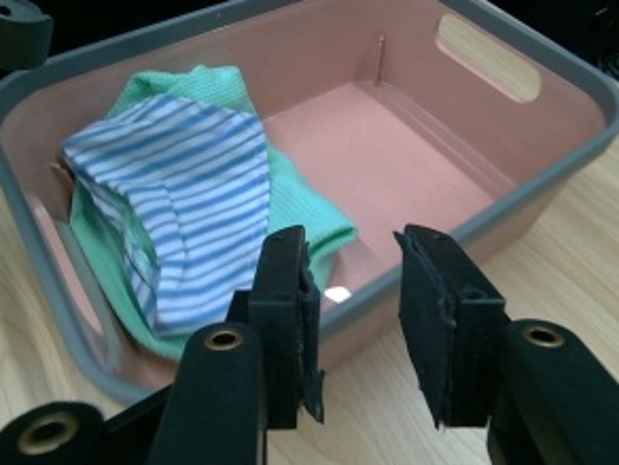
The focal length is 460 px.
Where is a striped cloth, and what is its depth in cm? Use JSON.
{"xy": [168, 162], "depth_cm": 25.5}
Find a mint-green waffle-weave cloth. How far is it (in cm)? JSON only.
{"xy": [210, 85], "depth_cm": 26.0}
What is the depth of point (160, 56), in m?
0.259
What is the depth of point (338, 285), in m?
0.256
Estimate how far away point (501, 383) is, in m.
0.073
